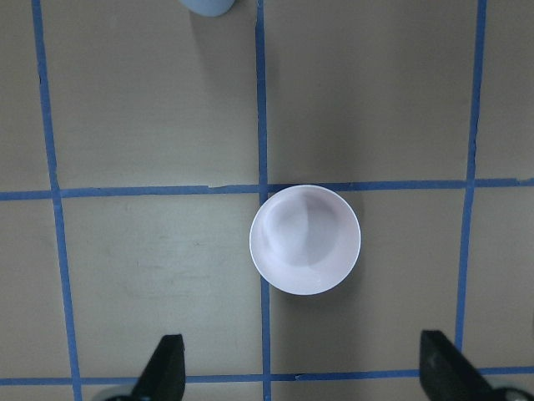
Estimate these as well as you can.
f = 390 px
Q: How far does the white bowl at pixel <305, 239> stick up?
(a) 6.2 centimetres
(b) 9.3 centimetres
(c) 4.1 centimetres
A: c
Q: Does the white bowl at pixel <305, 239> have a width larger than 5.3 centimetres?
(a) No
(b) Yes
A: b
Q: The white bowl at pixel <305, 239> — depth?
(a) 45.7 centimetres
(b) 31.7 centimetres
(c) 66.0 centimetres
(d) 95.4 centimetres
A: a
